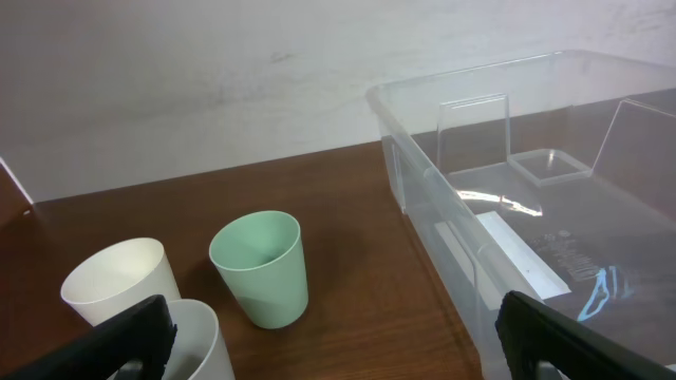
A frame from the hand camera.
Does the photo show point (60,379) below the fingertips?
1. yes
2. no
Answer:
1.
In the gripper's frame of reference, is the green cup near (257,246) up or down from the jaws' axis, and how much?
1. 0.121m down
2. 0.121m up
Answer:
1.
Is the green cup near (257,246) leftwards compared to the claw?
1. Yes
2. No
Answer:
1.
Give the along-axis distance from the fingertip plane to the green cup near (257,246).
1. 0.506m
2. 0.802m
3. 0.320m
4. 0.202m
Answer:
4.
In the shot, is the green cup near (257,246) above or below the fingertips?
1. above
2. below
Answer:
1.
